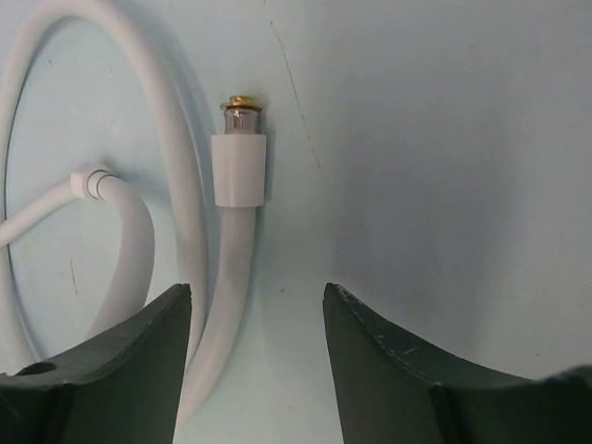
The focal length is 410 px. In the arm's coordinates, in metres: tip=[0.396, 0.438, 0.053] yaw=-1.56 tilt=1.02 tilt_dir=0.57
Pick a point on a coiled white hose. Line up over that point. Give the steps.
Coiled white hose: at (219, 309)
Where the gripper would land: (298, 286)
Gap right in the image: about -0.036 m
Gap up in the image: about -0.014 m
Image right, in the arm's axes = (cos(yaw), sin(yaw)) = (cos(-1.56), sin(-1.56)) = (0.011, -1.000)
Image up, in the arm's axes = (-sin(yaw), cos(yaw)) = (1.000, 0.011)
Move = gap right * image right + gap up * image up = -0.036 * (0.011, -1.000) + (-0.014) * (1.000, 0.011) = (-0.014, 0.036) m
Goal = tip + move = (0.396, 0.438) + (-0.014, 0.036) = (0.382, 0.474) m
Distance to move = sqrt((-0.014)^2 + 0.036^2) = 0.039 m
Lined up already (within 0.02 m)? 0.039 >= 0.02, so no
